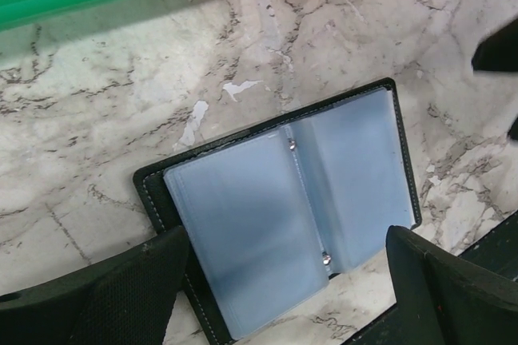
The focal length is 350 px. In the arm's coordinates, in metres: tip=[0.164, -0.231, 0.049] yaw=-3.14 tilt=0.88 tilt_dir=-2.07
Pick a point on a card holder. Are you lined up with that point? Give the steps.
Card holder: at (287, 196)
Where the gripper would land if lowered vertically: (258, 220)
Gap right in the picture ≈ 0.016 m
Gap up in the picture ≈ 0.011 m
Picture right, in the arm's axes = (cos(yaw), sin(yaw)) = (cos(-3.14), sin(-3.14)) = (-1.000, -0.002)
Picture up, in the arm's axes = (-sin(yaw), cos(yaw)) = (0.002, -1.000)
Move = gap right × picture right + gap up × picture up = 0.016 × (-1.000, -0.002) + 0.011 × (0.002, -1.000) = (-0.016, -0.011) m
New position = tip + move = (0.164, -0.231) + (-0.016, -0.011) = (0.148, -0.242) m
Length of the move = √((-0.016)² + (-0.011)²) = 0.019 m
Lined up (within 0.02 m)? 0.019 < 0.02, so yes
